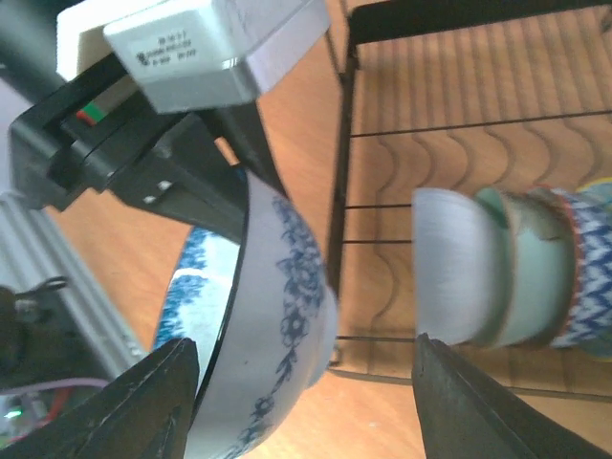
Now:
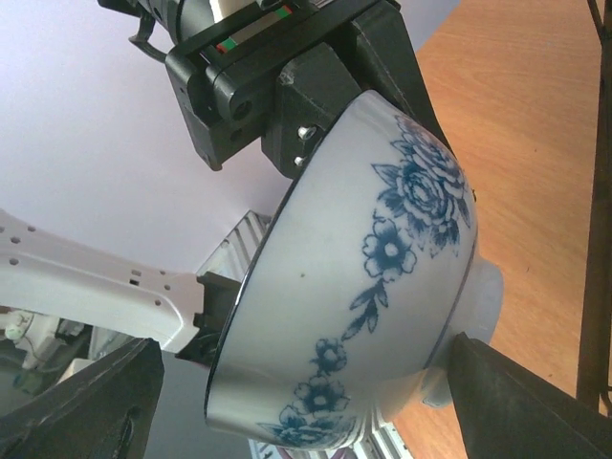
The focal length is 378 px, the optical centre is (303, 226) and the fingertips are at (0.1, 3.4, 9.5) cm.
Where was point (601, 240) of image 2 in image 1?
[336, 235]
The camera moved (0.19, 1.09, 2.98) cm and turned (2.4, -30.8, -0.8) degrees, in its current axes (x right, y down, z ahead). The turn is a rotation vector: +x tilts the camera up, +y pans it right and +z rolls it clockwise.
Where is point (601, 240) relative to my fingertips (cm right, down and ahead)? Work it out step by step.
Same point in image 1: (336, 235)
Lens distortion: small, but the point shifts too little to triangulate reliably
Depth ≈ 24.8 cm
Right of the camera ≈ 19.9 cm
Down from the camera ≈ 0.9 cm
From the fingertips = (right, down, depth) − fingertips = (19.9, 0.9, 24.8) − (0.1, 3.4, 9.5) = (19.8, -2.5, 15.3) cm
Between the fingers? no
